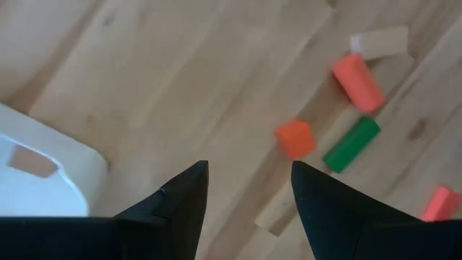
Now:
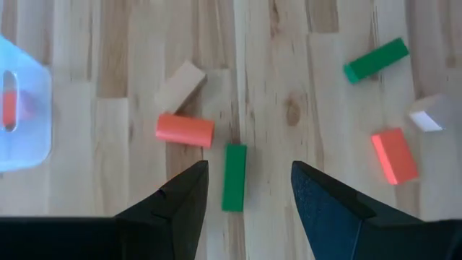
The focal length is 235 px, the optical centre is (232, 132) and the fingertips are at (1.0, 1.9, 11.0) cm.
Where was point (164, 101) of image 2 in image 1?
[362, 43]
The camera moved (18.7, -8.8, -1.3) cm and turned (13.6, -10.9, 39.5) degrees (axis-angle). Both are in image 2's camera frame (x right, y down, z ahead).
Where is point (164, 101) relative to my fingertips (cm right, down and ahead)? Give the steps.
Same point in image 1: (362, 43)
Lens distortion: small
Corrected for the turn = (362, 43) rotated by (-13.6, 10.9, -39.5) degrees = (335, 18)
Disparity in x = 335 − 164 = 171 px
Pixels from centre = 335 − 232 = 103 px
Depth = (focal length × move right − pixels from centre × move ahead) ÷ disparity = (235 × 18.7 − 103 × (-1.3)) ÷ 171 = (4394.5 − (-133.9)) ÷ 171 = 4528.4 ÷ 171 = 26.5 cm
Right of the camera = (x − centre x) × depth ÷ focal length = (164 − 232) × 26.5 ÷ 235 = -7.7 cm
Down from the camera = (y − centre y) × depth ÷ focal length = (101 − 132) × 26.5 ÷ 235 = -3.5 cm
From the fingertips = (right, down, depth) − fingertips = (-7.7, -3.5, 26.5) − (1.0, 1.9, 11.0) = (-8.7, -5.4, 15.5) cm
Between the fingers? no
